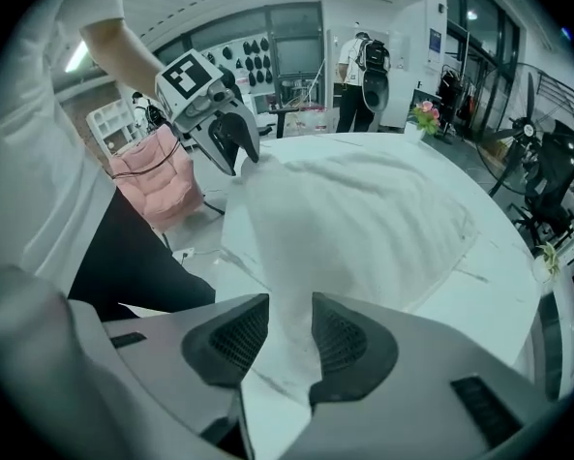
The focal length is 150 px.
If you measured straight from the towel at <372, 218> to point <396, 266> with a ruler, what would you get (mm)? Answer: 80 millimeters.
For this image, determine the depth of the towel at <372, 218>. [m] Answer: 0.201 meters.
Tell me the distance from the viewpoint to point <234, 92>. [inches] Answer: 32.0 inches.
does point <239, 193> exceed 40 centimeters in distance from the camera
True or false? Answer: False.
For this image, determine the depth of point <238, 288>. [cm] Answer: 16.1 centimeters.
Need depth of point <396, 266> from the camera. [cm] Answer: 15.3 centimeters.
